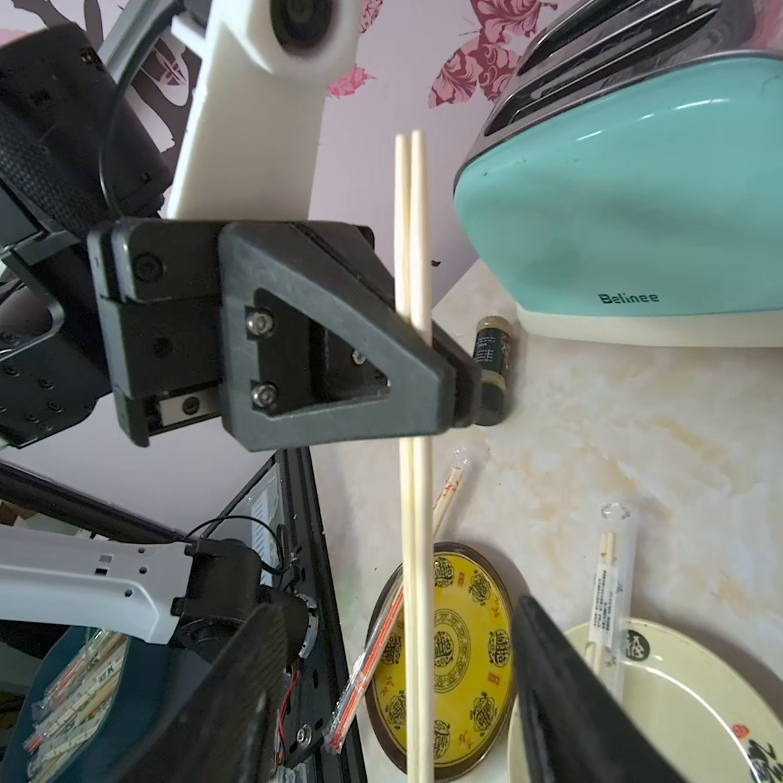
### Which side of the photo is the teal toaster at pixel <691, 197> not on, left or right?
Left.

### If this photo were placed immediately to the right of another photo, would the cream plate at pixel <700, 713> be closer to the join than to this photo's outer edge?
No.

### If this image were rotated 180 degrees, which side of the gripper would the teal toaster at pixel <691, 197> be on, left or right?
Left.

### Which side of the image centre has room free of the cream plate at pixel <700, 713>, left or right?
Left.

